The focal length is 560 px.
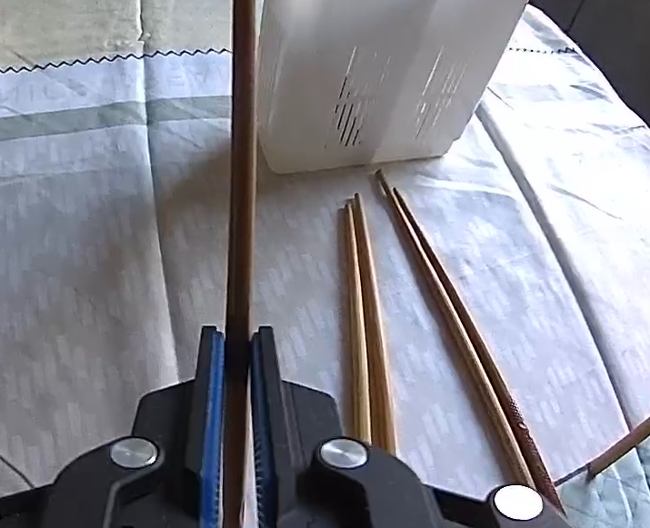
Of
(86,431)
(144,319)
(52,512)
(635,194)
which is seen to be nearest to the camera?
(52,512)

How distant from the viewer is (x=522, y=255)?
1.102 ft

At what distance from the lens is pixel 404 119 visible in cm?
31.8

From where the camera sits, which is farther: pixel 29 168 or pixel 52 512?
pixel 29 168

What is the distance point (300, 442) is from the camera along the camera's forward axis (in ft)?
0.298

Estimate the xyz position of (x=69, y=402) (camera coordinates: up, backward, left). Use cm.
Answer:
(-6.4, -22.4, 11.0)

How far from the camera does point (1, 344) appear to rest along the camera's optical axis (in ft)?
0.750

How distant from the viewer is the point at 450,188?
1.156 feet

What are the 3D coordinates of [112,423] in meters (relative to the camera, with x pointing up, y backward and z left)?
(-0.072, -0.225, 0.090)

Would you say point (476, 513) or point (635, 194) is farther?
point (635, 194)

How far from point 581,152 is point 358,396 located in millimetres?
289

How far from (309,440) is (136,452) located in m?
0.028

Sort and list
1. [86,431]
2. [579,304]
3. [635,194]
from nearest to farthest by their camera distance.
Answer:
[86,431] → [579,304] → [635,194]

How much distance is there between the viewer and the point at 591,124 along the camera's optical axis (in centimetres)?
44.3

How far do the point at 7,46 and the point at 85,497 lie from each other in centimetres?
38.9

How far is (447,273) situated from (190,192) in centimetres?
15.2

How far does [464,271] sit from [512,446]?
106 mm

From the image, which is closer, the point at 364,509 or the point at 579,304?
the point at 364,509

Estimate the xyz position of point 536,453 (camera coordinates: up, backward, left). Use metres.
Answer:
(-0.096, -0.259, -0.110)

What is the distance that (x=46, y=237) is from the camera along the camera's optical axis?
0.875 feet

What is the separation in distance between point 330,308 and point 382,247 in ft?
0.171

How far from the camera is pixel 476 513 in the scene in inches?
3.04

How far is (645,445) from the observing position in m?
0.278
